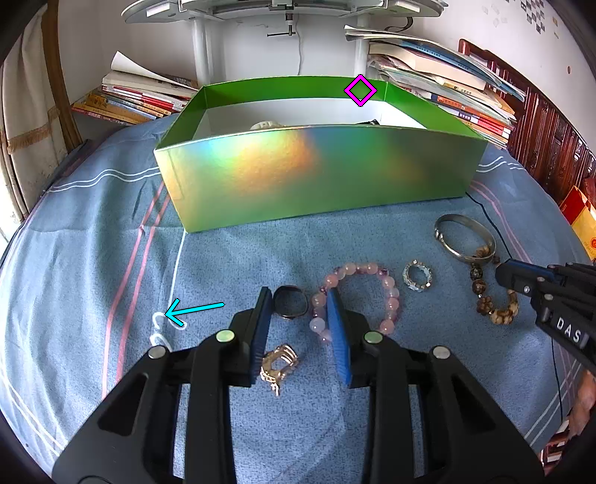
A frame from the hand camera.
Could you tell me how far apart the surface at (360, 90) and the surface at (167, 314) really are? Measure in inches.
14.1 inches

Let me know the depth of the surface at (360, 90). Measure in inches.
11.2 inches

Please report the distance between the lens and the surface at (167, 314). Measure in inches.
4.7 inches

